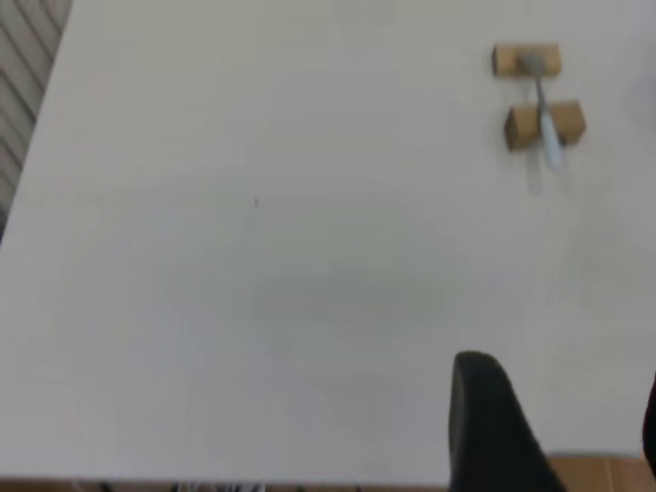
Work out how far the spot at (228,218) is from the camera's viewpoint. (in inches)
21.9 inches.
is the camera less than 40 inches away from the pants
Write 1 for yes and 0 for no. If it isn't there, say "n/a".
n/a
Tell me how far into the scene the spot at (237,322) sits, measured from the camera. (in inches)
20.1 inches.
